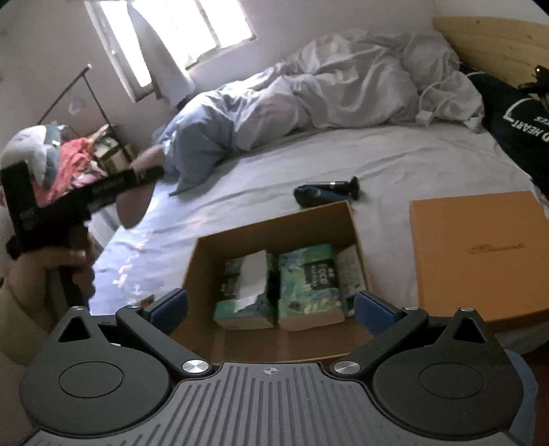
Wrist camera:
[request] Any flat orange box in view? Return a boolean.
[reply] true
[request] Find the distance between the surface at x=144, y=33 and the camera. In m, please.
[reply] Its depth is about 0.988 m.
